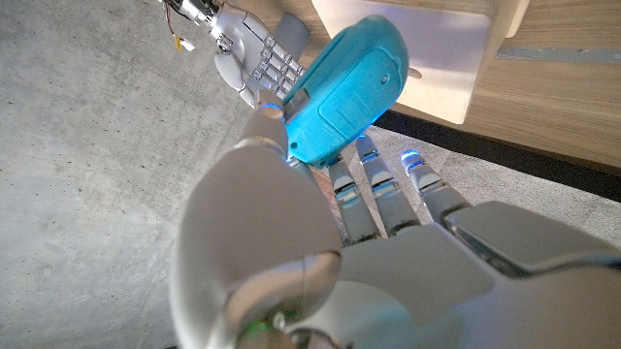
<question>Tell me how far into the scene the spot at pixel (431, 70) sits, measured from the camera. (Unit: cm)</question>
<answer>19.0 centimeters</answer>
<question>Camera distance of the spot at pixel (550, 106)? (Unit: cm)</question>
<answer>30.1 centimeters</answer>
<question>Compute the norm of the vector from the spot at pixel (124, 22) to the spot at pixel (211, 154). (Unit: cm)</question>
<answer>44.4 centimeters</answer>
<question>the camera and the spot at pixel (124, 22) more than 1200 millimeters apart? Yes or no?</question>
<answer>No</answer>
